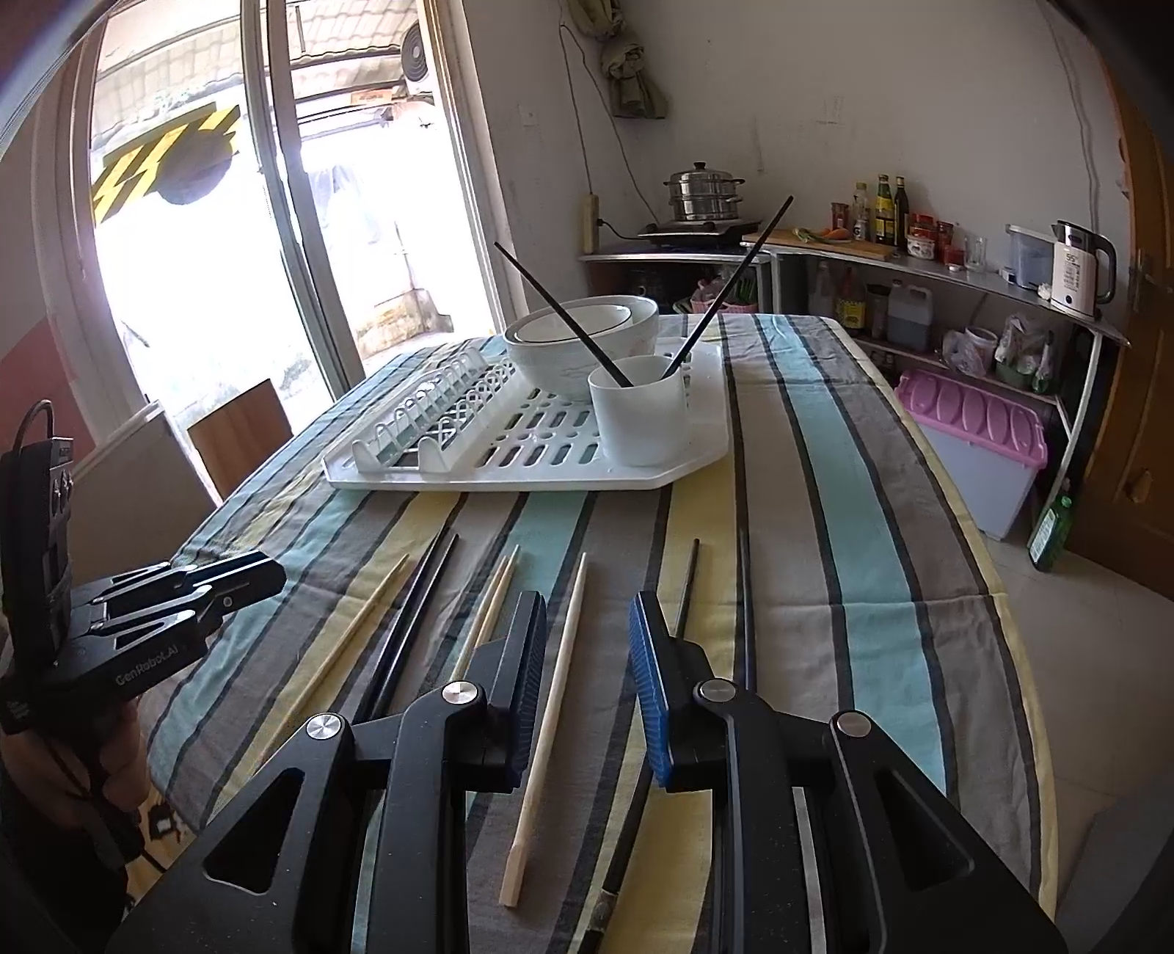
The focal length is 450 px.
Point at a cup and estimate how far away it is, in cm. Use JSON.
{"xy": [642, 422], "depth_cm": 30.1}
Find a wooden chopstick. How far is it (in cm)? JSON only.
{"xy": [515, 866], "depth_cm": 13.2}
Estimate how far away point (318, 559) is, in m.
0.314
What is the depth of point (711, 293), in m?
1.336
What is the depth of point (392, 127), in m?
2.170
